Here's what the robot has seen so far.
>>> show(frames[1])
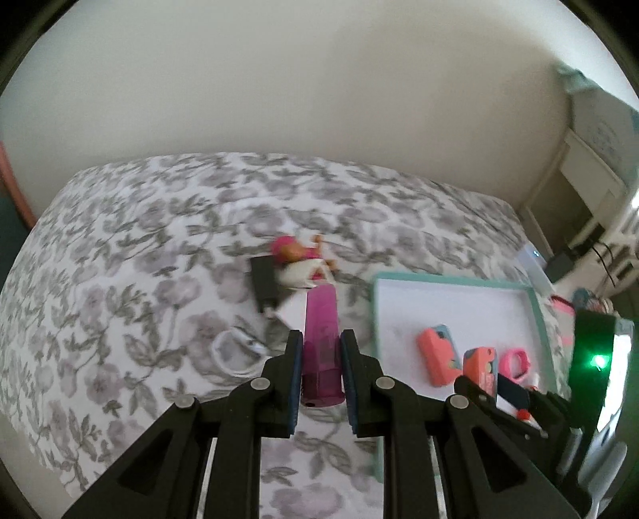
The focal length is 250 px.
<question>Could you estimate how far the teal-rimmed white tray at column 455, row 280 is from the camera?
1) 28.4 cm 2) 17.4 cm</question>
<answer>1) 28.4 cm</answer>
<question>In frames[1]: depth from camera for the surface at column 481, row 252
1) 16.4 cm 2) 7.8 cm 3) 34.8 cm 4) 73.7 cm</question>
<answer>3) 34.8 cm</answer>
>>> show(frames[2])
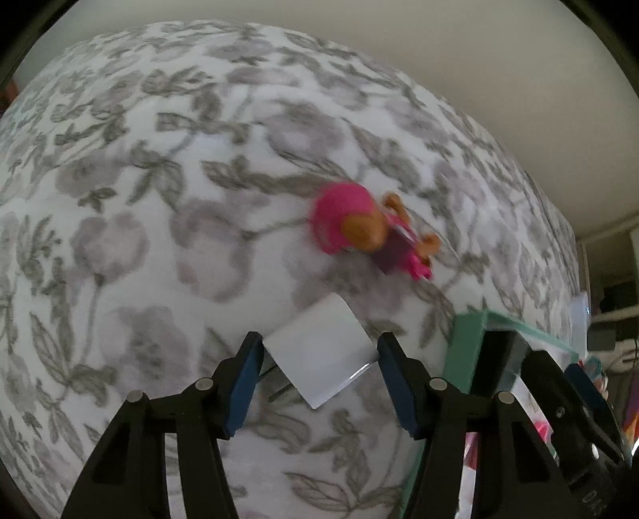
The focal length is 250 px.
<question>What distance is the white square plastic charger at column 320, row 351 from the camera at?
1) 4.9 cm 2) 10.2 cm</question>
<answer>2) 10.2 cm</answer>
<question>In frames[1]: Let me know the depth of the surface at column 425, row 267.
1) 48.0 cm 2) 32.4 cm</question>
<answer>2) 32.4 cm</answer>
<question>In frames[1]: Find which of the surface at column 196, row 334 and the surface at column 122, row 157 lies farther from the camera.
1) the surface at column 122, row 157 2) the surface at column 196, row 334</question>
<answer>1) the surface at column 122, row 157</answer>
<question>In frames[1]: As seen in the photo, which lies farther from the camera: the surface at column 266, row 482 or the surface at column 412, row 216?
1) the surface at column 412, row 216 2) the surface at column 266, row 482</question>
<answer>1) the surface at column 412, row 216</answer>
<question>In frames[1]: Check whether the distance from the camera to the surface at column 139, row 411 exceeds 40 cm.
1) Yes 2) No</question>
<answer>2) No</answer>
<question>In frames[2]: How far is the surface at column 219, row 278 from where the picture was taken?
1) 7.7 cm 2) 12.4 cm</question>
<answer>2) 12.4 cm</answer>
